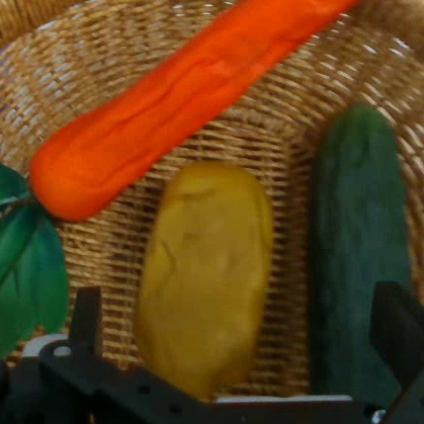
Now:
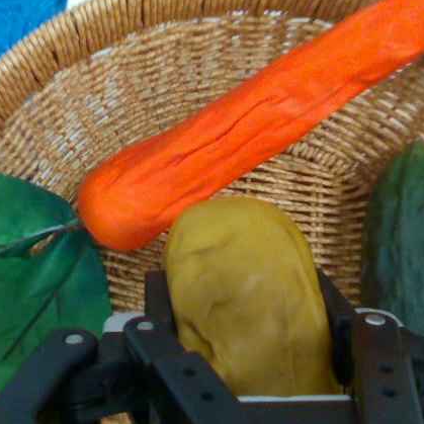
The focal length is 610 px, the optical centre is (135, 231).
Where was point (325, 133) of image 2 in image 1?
[272, 98]
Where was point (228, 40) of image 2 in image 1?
[170, 10]
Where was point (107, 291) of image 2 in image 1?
[64, 262]
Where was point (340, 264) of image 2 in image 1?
[290, 227]
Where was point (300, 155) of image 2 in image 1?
[249, 121]
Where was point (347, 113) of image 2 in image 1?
[292, 78]
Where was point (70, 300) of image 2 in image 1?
[27, 271]
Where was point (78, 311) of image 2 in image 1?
[35, 282]
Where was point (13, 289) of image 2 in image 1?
out of view
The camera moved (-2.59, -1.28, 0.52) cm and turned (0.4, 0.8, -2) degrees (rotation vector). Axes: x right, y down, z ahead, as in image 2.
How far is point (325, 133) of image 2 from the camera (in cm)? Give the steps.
Match in image 1: (272, 98)
Lens distortion: small
Corrected for the turn = (272, 98) rotated by (-0.4, -0.8, 2) degrees = (267, 108)
Shift in x = 267 - 325 = -58 px
Pixels from centre = 267 - 135 = 132 px
Depth = (focal length * move right - pixels from centre * move ahead) / shift = (610 * (-2.59) - 132 * 0.52) / (-58) = (-1579.9 - 68.64) / (-58) = -1648.54 / (-58) = 28.4 cm
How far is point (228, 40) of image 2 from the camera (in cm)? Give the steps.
Match in image 1: (170, 10)
Lens distortion: small
Corrected for the turn = (170, 10) rotated by (-0.4, -0.8, 2) degrees = (169, 16)
Shift in x = 169 - 228 = -59 px
Pixels from centre = 169 - 135 = 34 px
Depth = (focal length * move right - pixels from centre * move ahead) / shift = (610 * (-2.59) - 34 * 0.52) / (-59) = (-1579.9 - 17.68) / (-59) = -1597.58 / (-59) = 27.1 cm
